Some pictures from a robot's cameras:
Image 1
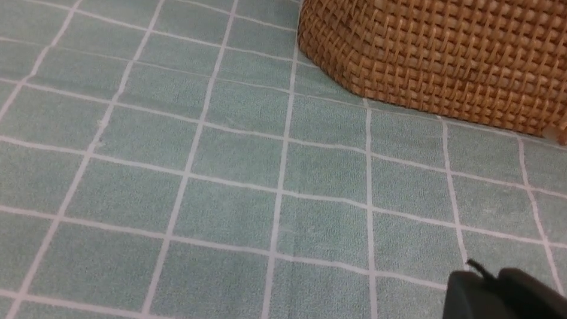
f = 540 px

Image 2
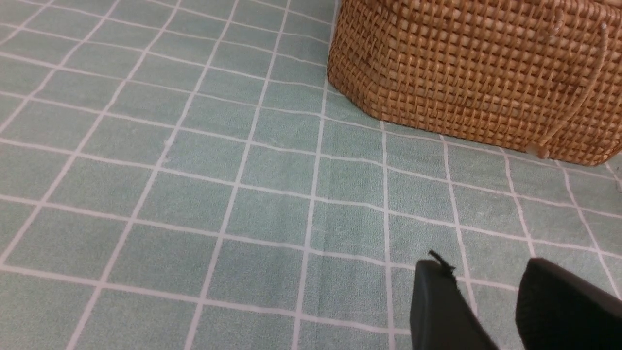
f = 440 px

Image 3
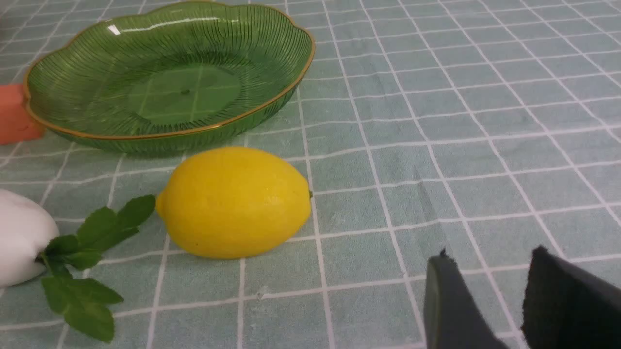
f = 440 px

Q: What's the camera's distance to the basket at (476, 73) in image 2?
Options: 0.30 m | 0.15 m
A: 0.30 m
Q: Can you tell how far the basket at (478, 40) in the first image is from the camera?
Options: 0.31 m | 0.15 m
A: 0.31 m
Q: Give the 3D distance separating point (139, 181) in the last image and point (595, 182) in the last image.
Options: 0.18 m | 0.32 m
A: 0.32 m
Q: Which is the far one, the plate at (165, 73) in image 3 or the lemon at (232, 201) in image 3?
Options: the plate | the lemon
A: the plate
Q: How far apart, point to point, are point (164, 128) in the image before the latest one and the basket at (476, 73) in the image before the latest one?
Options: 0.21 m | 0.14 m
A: 0.21 m
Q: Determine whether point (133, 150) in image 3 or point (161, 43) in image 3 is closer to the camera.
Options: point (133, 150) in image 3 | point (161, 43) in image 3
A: point (133, 150) in image 3
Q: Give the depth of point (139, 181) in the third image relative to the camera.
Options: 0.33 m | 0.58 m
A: 0.33 m
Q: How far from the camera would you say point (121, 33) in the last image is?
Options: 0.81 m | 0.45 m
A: 0.45 m
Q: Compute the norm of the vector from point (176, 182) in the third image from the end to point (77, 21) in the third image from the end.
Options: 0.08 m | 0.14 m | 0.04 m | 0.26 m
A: 0.14 m
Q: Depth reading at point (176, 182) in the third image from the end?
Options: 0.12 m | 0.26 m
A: 0.26 m
